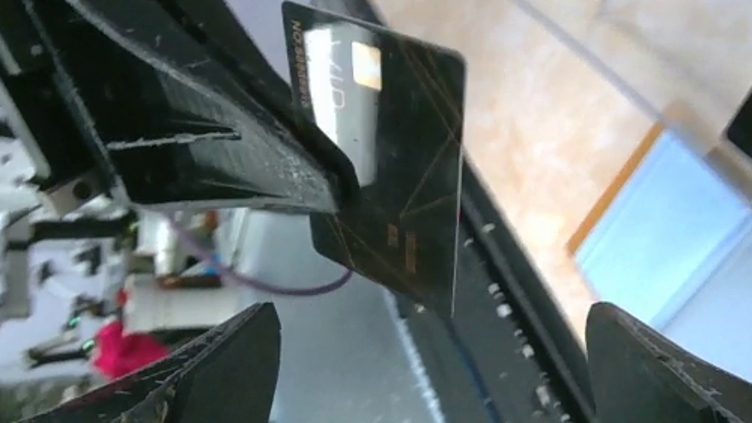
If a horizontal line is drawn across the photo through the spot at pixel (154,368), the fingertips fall above it.
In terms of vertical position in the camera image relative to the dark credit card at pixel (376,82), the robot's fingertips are further down.
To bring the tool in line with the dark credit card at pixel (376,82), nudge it left.
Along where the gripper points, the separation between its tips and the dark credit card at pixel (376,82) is 5.1 cm.
